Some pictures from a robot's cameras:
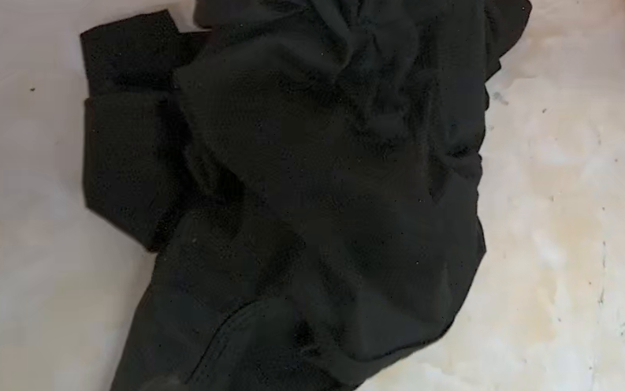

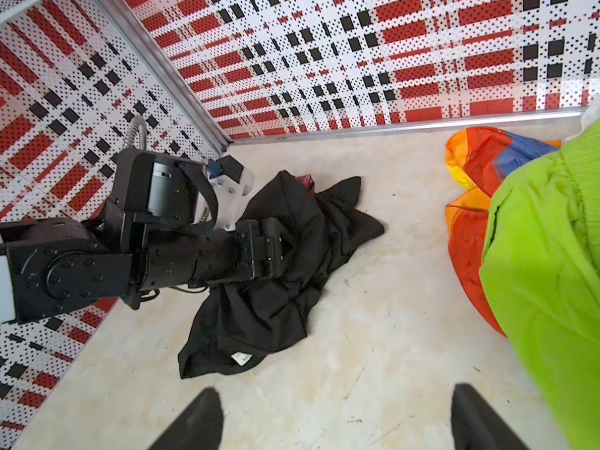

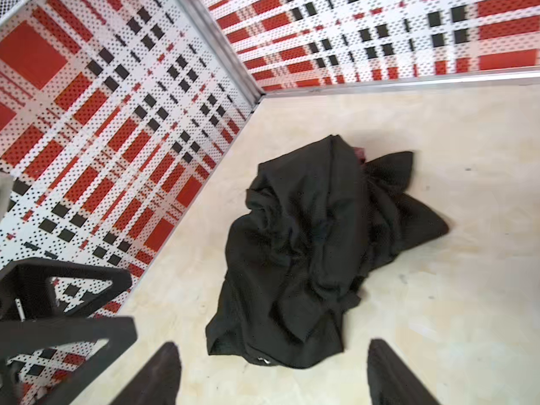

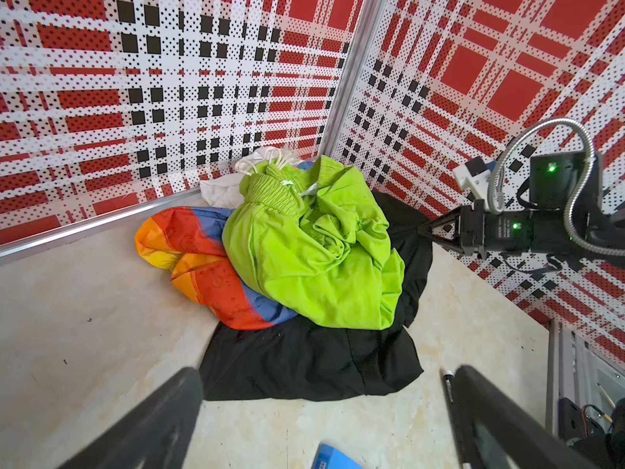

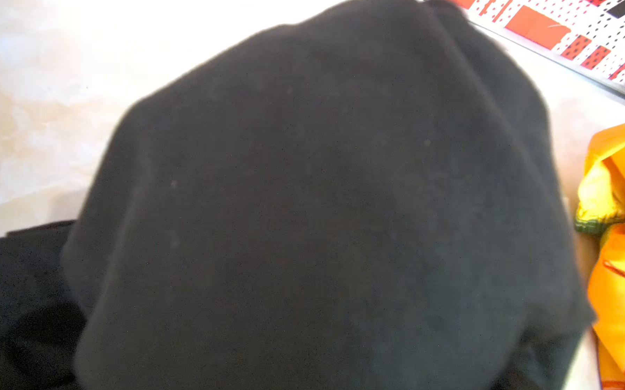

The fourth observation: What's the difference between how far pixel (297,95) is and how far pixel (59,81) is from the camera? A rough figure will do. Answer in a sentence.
Along the optical axis, pixel (297,95) is offset behind pixel (59,81) by 303 millimetres.
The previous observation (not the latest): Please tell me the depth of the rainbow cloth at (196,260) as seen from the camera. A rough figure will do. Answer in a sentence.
From where the picture was taken, the rainbow cloth at (196,260) is about 375 millimetres away.
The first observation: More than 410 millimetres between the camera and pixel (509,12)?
No.
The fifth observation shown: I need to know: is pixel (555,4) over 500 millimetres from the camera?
No.
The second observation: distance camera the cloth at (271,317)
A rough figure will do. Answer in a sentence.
The camera is separated from the cloth at (271,317) by 405 millimetres.
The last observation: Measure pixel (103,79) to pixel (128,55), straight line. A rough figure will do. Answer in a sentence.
The segment joining pixel (103,79) and pixel (128,55) has a length of 18 millimetres.
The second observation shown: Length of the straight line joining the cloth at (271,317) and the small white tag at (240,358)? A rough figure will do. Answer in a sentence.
The distance from the cloth at (271,317) to the small white tag at (240,358) is 65 millimetres.
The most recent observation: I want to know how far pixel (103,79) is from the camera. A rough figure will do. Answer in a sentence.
The camera sees pixel (103,79) at a depth of 121 millimetres.
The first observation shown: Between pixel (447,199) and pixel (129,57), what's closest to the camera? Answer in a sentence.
Comparing pixel (447,199) with pixel (129,57), the nearer to the camera is pixel (447,199).
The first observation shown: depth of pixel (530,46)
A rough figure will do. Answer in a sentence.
The z-distance from the camera to pixel (530,46) is 334 millimetres.
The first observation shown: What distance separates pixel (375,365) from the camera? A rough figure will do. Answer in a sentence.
Pixel (375,365) sits 240 millimetres from the camera.
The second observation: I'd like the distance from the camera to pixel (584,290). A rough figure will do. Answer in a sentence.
Seen from the camera, pixel (584,290) lies at a depth of 194 millimetres.
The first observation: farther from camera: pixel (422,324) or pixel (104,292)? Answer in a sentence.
Between pixel (422,324) and pixel (104,292), the greater distance from the camera belongs to pixel (104,292).
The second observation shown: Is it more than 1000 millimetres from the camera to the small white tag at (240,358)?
No.
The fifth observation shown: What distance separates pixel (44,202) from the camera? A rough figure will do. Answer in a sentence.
The range from the camera to pixel (44,202) is 107 millimetres.
